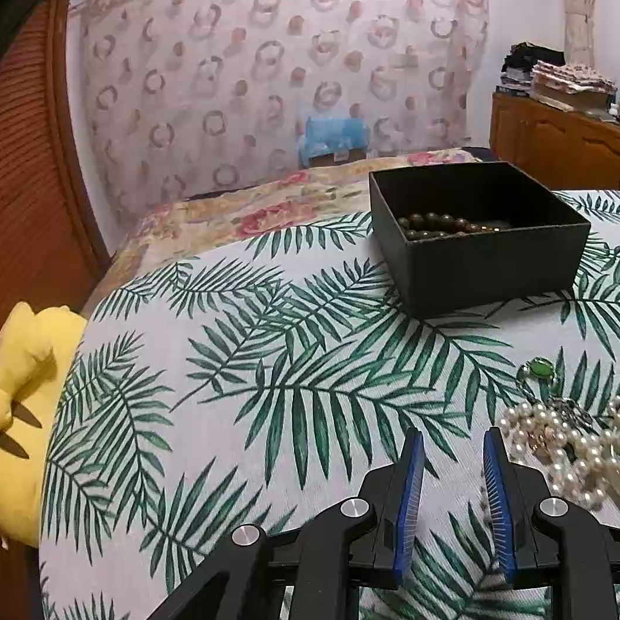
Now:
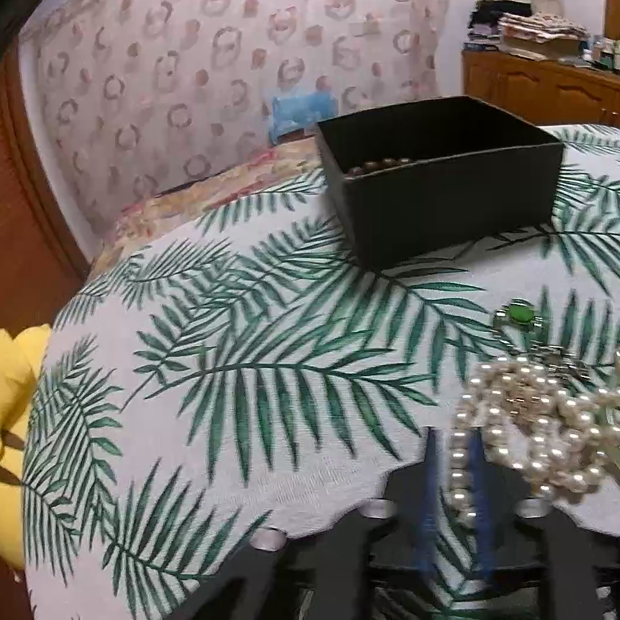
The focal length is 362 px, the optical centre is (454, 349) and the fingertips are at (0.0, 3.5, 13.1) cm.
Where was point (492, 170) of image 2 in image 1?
[530, 245]
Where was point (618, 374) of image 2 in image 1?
[616, 423]
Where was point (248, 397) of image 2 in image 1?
[306, 415]
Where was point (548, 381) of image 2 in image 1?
[561, 424]
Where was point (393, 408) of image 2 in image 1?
[434, 437]
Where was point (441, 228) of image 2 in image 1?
[480, 289]
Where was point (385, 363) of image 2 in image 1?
[428, 400]
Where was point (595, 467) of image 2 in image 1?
[600, 489]
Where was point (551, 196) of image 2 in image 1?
[573, 268]
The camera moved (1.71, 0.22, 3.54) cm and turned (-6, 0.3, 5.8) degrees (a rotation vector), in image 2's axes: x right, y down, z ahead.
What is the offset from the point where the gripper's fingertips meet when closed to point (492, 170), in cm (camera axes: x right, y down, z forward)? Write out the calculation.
In image 1: (530, 245)
Lens distortion: too large to triangulate
Estimated depth ≈ 17.2 cm
Right of the camera ≈ 2.0 cm
Down from the camera ≈ -9.3 cm
From the fingertips = (right, down, depth) - fingertips = (2.0, -9.3, 17.2) - (0.0, 3.5, 13.1) = (2.0, -12.8, 4.1) cm
If I closed now, would that point be between the fingertips? no
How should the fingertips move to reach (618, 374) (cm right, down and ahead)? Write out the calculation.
In image 1: (616, 423)
Lens distortion: too large to triangulate
Estimated depth ≈ 14.3 cm
Right of the camera ≈ 7.0 cm
Down from the camera ≈ 1.1 cm
From the fingertips = (right, down, depth) - fingertips = (7.0, 1.1, 14.3) - (0.0, 3.5, 13.1) = (7.0, -2.4, 1.2) cm
If I closed now, would that point be between the fingertips? no
